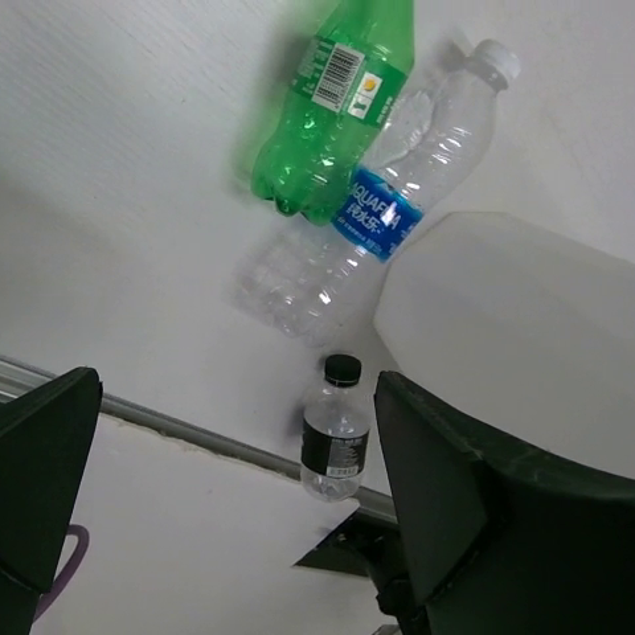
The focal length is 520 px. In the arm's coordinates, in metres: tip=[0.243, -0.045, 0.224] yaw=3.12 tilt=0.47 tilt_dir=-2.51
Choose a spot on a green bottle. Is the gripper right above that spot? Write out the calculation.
Green bottle: pixel (352, 72)
Where the gripper would land: (115, 162)
Gap right in the image ~ 0.122 m
Gap up in the image ~ 0.053 m
Image right, in the arm's axes = (cos(yaw), sin(yaw)) = (cos(3.12), sin(3.12)) = (-1.000, 0.022)
Image up, in the arm's axes = (-sin(yaw), cos(yaw)) = (-0.022, -1.000)
Move = gap right * image right + gap up * image up = 0.122 * (-1.000, 0.022) + 0.053 * (-0.022, -1.000) = (-0.123, -0.050) m
Goal = tip + move = (0.243, -0.045) + (-0.123, -0.050) = (0.120, -0.095) m
Length of the move = sqrt((-0.123)**2 + (-0.050)**2) = 0.133 m
Lined up (within 0.02 m)? 0.133 >= 0.02, so no
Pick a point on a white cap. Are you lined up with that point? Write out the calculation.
White cap: pixel (491, 52)
Where the gripper would land: (115, 162)
Gap right in the image ~ 0.226 m
Gap up in the image ~ 0.056 m
Image right, in the arm's axes = (cos(yaw), sin(yaw)) = (cos(3.12), sin(3.12)) = (-1.000, 0.022)
Image up, in the arm's axes = (-sin(yaw), cos(yaw)) = (-0.022, -1.000)
Move = gap right * image right + gap up * image up = 0.226 * (-1.000, 0.022) + 0.056 * (-0.022, -1.000) = (-0.227, -0.051) m
Goal = tip + move = (0.243, -0.045) + (-0.227, -0.051) = (0.016, -0.096) m
Length of the move = sqrt((-0.227)**2 + (-0.051)**2) = 0.233 m
Lined up (within 0.02 m)? 0.233 >= 0.02, so no
